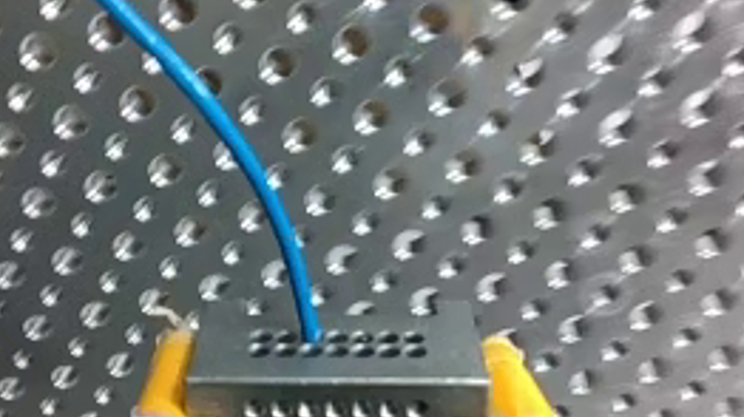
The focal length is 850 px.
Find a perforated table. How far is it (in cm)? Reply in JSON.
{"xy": [646, 157], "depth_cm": 22.1}
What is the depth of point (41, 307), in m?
0.263
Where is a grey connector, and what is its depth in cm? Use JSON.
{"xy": [333, 364], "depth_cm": 11.5}
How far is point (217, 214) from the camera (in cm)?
24.1
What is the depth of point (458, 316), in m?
0.124
